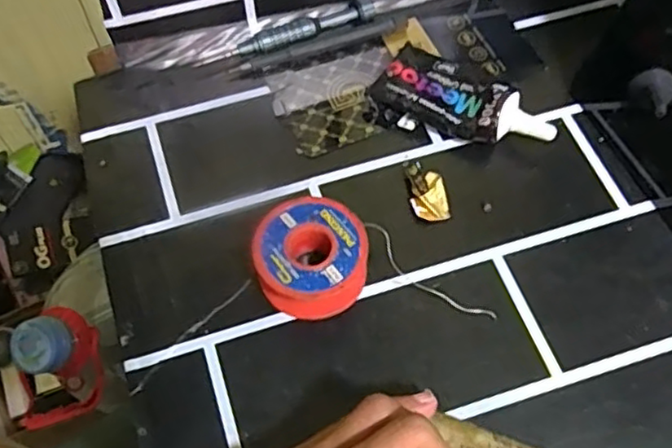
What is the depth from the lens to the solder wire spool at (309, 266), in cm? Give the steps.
Edges: (311, 195), (311, 321)
True span across the view: about 6.1 cm
Span in pixels = 321 - 195 = 126 px
Focal length: about 650 px
Distance from the camera = focal length * true span / span in pixels = 650 * 6.1 / 126 = 31.5 cm
